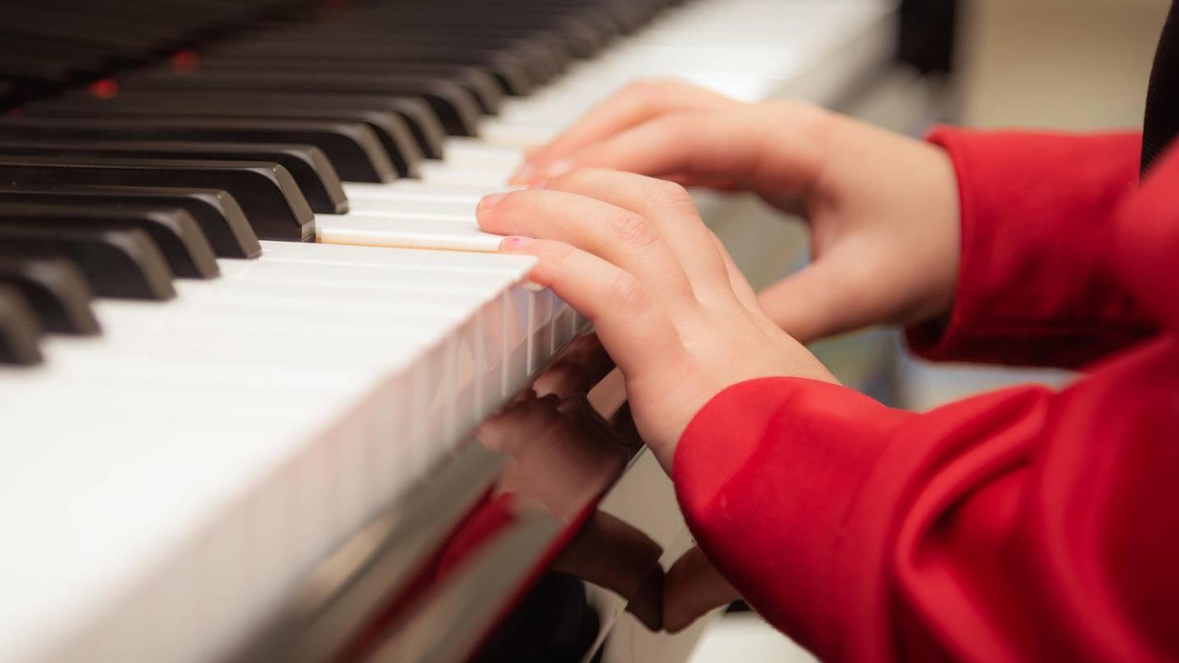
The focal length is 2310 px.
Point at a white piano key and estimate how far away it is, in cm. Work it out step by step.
Position in the image: (404, 233)
Opposite edges: (318, 227), (502, 239)
Size in pixels = sqrt((502 - 318)**2 + (239 - 227)**2) = 184 px
Real size ~ 3.6 cm
Distance = focal length * real size / size in pixels = 2310 * 3.6 / 184 = 45.2 cm
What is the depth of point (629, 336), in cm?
43.4
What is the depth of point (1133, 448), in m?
0.363
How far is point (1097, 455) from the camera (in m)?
0.369
